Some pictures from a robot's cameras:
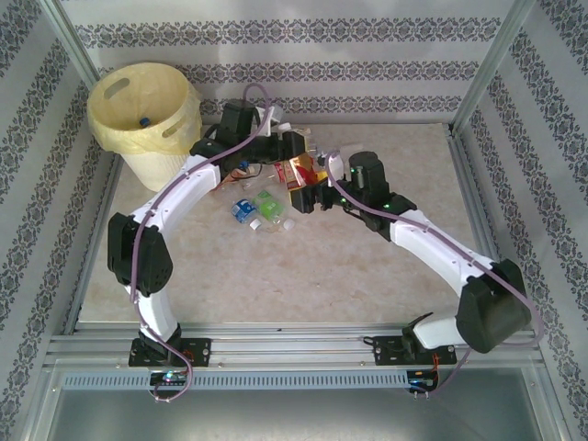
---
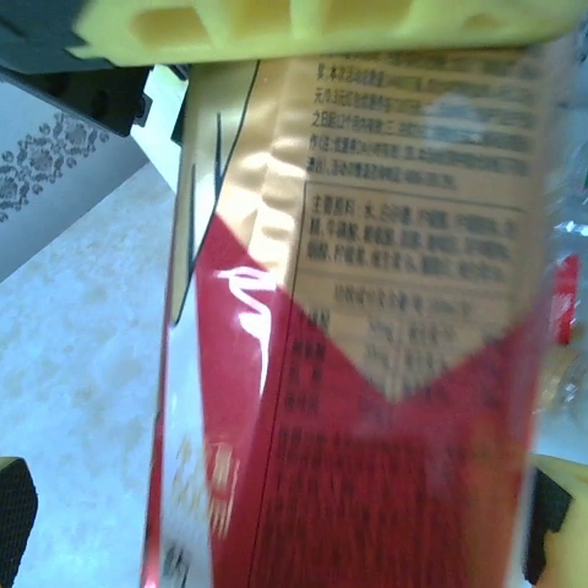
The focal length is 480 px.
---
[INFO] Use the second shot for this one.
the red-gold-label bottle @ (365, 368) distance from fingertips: 0.040 meters
